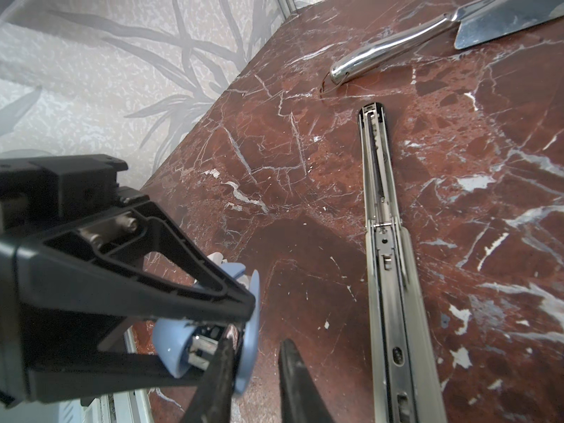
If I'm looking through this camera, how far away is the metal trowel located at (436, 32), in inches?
Looks like 11.7 in.

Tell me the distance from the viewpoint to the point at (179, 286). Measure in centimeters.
It's 8.9 cm away.

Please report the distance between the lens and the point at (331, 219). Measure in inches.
It's about 9.9 in away.

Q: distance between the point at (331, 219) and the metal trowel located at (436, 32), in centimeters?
Just about 24.0 cm.

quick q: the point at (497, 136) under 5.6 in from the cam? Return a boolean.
false

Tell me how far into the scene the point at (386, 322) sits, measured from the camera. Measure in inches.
Estimated at 6.3 in.

